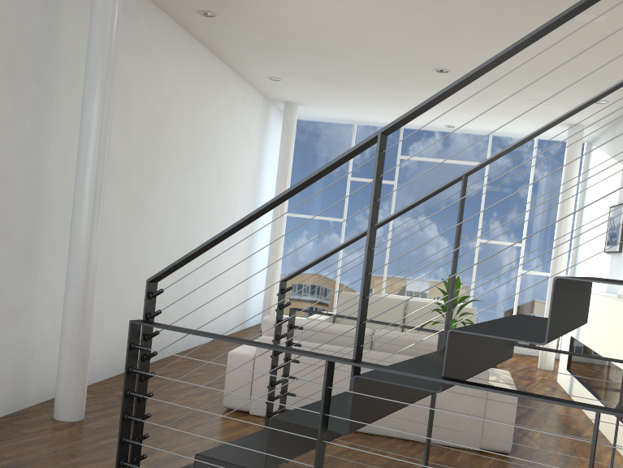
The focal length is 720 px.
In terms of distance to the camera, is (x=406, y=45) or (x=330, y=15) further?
(x=406, y=45)

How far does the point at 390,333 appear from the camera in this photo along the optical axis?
3.92 m

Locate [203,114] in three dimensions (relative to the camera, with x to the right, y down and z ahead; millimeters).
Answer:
(-854, -938, 5772)

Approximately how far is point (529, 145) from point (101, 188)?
5771 millimetres

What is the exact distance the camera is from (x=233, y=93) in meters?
6.45

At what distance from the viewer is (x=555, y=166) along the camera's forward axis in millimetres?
8052

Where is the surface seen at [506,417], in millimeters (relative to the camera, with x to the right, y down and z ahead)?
(1025, 962, 3725)

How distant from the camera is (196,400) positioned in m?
4.22

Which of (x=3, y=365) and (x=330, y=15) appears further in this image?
(x=330, y=15)

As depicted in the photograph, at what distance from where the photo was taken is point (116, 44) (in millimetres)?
3566

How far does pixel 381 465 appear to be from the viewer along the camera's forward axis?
3.33 m

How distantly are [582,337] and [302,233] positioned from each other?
3863 mm

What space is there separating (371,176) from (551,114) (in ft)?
7.67

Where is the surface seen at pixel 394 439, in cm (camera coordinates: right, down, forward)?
(45, 110, 382)

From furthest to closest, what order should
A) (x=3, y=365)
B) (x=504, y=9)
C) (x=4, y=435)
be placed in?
(x=504, y=9) → (x=3, y=365) → (x=4, y=435)

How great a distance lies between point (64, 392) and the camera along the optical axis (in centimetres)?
350

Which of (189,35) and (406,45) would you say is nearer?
(406,45)

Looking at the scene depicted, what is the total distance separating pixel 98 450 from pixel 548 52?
367 cm

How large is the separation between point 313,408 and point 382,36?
128 inches

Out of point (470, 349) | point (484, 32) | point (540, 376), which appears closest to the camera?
point (470, 349)

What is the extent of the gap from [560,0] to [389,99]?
3065 mm

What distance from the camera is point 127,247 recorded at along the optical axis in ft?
15.2

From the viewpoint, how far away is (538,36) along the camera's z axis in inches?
71.5
